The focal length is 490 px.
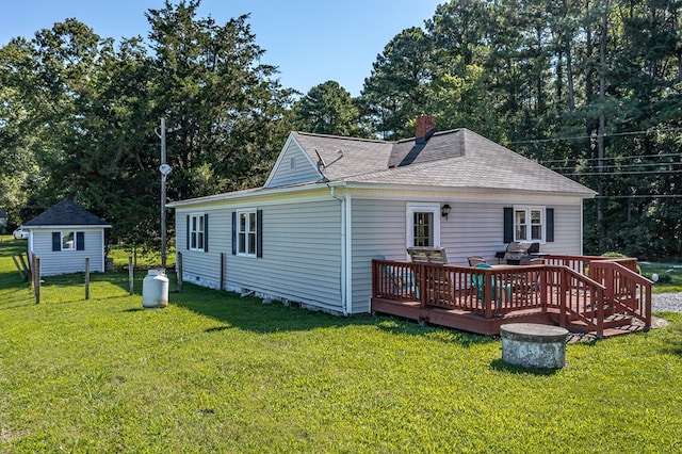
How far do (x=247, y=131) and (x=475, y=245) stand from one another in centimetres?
1731

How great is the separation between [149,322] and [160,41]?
19.5m

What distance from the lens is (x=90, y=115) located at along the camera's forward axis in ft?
69.7

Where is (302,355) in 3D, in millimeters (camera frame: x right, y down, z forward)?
(-524, 1731, 6602)

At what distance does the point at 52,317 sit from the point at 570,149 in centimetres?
2908

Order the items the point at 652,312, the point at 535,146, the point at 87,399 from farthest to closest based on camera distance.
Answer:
1. the point at 535,146
2. the point at 652,312
3. the point at 87,399

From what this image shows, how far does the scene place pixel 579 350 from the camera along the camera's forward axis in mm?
6750

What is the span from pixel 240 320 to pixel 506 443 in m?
6.33

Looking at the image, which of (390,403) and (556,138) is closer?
(390,403)

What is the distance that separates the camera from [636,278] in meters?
7.88

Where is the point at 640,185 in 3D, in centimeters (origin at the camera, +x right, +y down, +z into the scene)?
(1571, -215, 2564)

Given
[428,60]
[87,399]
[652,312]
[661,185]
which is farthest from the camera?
[428,60]

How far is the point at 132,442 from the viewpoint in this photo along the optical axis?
13.4ft

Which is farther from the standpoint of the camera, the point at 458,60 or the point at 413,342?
the point at 458,60

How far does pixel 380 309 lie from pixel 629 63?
25568mm

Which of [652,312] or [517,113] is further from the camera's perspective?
[517,113]

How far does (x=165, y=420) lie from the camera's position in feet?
14.8

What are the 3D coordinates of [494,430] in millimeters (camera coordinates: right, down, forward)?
(1307, 1723, 4156)

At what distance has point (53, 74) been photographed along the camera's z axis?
2984 centimetres

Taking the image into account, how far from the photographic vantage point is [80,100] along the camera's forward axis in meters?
22.7

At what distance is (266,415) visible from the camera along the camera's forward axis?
457cm

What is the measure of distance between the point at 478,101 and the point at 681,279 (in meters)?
18.3

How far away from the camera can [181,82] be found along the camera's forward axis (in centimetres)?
2255
